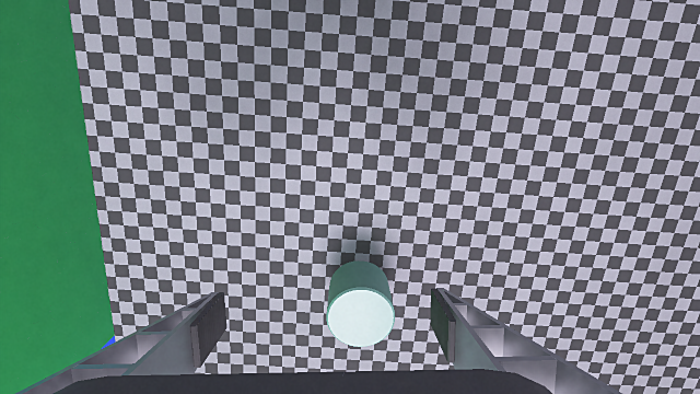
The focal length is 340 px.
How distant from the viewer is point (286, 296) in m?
0.223

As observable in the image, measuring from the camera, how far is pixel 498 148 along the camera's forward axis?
0.197 m

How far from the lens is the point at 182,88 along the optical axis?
0.615 ft

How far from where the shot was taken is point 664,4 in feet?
0.582

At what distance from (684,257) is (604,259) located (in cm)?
5.1

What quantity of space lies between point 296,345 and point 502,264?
5.81 inches

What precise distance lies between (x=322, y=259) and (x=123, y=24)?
0.558 ft

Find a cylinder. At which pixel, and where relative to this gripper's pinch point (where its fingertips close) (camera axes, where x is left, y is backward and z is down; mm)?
[360, 304], offset (-15, -45, 13)

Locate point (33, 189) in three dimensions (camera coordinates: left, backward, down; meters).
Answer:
(0.508, -0.544, -0.011)

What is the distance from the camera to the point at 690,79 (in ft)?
0.615

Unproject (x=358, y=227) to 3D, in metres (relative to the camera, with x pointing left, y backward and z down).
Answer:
(-0.005, -0.210, 0.019)

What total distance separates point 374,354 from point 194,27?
0.229 m

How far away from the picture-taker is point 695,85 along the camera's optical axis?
188mm

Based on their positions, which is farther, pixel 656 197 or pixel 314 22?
pixel 656 197

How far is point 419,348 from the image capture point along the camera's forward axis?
234 mm

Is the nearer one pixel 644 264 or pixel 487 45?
pixel 487 45

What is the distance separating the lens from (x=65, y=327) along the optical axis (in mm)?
626

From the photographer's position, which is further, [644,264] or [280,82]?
[644,264]
